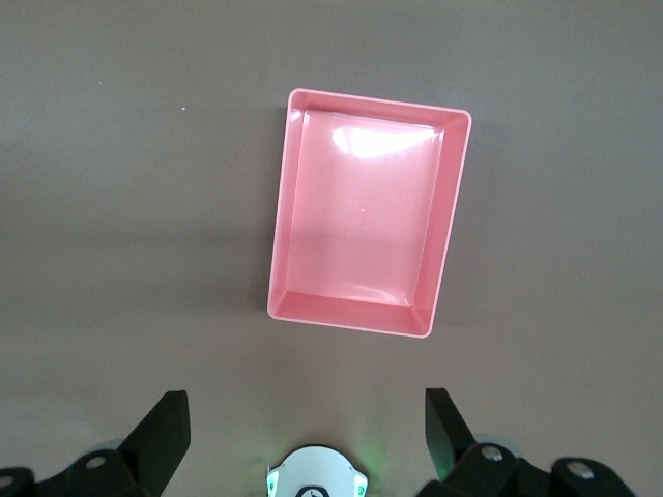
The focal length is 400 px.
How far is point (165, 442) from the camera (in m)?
0.128
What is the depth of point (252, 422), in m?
0.740
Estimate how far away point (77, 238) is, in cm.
67.4
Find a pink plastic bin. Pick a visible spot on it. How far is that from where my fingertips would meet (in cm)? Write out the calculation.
Where the fingertips would meet: pixel (307, 396), depth ≈ 16.4 cm
Pink plastic bin: pixel (371, 171), depth ≈ 63.3 cm
Ahead = object depth - fingertip depth = 63.3 - 16.4 = 46.9 cm
Right of the fingertips ≈ 7.0 cm
Down from the fingertips ≈ -18.4 cm
Straight-line distance = sqrt(ahead^2 + right^2 + down^2) = sqrt(46.9^2 + 7.0^2 + (-18.4)^2) = 50.9 cm
